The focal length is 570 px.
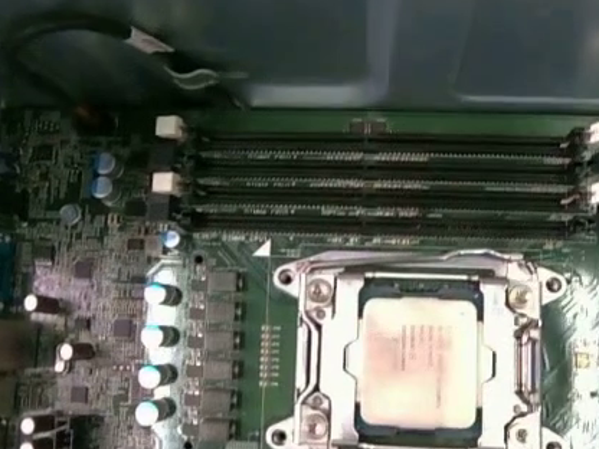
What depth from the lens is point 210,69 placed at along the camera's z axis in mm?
198

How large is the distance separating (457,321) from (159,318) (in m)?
0.105

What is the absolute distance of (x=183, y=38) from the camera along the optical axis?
7.09 inches

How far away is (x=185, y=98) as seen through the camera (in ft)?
0.707

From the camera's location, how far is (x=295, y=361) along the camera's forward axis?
0.648ft

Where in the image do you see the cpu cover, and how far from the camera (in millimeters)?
(523, 343), 185 millimeters

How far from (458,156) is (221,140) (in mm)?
86

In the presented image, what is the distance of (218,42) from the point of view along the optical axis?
18.2cm

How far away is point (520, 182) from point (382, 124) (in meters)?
0.054

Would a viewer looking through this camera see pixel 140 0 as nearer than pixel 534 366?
Yes

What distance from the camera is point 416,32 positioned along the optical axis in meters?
0.165

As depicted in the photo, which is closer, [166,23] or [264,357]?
[166,23]

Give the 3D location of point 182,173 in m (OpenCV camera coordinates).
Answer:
(-0.040, -0.017, 0.204)

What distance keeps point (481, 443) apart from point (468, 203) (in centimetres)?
8.2

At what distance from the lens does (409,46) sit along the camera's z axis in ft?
0.569

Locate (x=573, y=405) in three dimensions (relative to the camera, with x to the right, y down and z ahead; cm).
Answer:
(9.4, 6.2, 18.4)

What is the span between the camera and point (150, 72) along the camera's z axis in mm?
199
